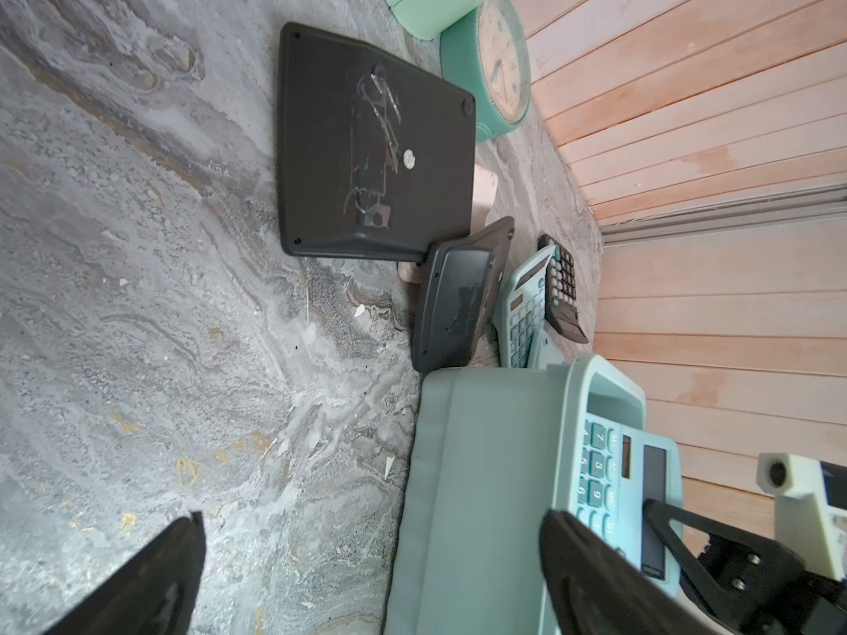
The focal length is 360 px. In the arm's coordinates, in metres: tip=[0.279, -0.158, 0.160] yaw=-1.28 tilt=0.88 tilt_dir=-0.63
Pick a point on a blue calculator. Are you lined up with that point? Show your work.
Blue calculator: at (524, 296)
Spot straight below the gripper: (191, 424)
Error right in the image ≈ 0.360 m
Error up in the image ≈ 0.086 m
Image right, in the arm's axes = (cos(yaw), sin(yaw)) = (cos(-1.28), sin(-1.28)) = (0.287, -0.958)
Image up, in the arm's axes = (-sin(yaw), cos(yaw)) = (0.958, 0.287)
Move = error right × image right + error up × image up = 0.360 × (0.287, -0.958) + 0.086 × (0.958, 0.287) = (0.186, -0.320) m
Goal = tip + move = (0.279, -0.158) + (0.186, -0.320) = (0.465, -0.478) m
Length of the move = √(0.186² + (-0.320)²) = 0.370 m
Lined up (within 0.02 m)? 0.370 ≥ 0.02, so no
